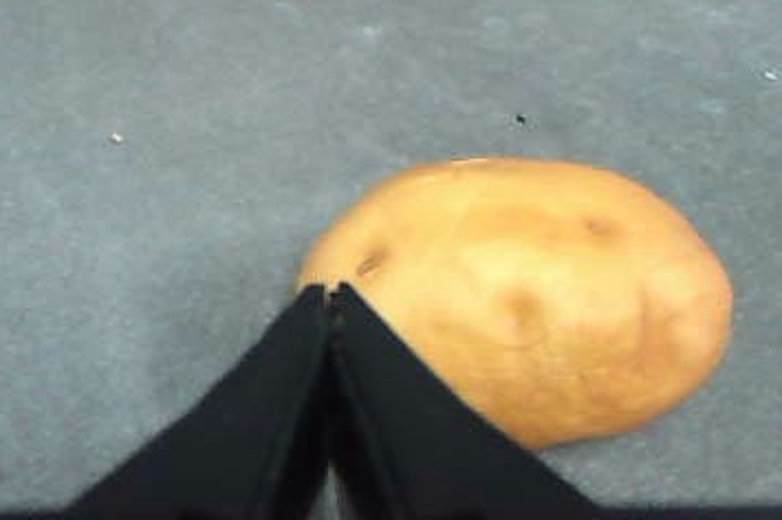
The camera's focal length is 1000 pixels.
How far are the gripper fingertips from the potato at x=531, y=296?
(A) 3 in
(B) 5 in
A
